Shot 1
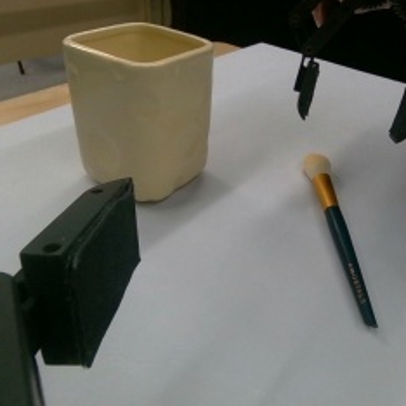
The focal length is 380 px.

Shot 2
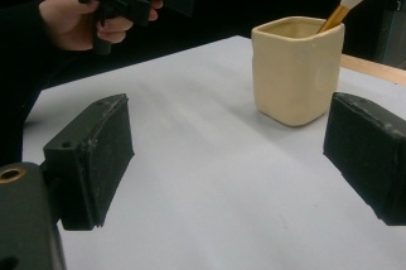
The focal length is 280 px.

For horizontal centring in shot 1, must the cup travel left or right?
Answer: right
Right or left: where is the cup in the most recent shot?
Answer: right
